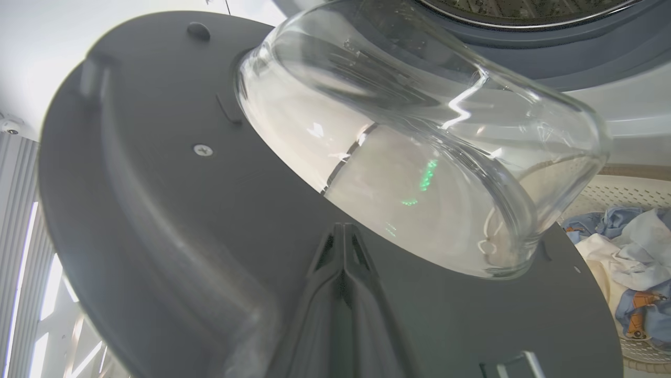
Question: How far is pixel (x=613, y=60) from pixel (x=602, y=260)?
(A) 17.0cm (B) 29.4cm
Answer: B

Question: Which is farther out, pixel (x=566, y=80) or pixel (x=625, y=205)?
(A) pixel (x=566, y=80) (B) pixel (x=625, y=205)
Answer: B

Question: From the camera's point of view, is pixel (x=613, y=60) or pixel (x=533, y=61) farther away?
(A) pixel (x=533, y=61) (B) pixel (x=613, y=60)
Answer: A

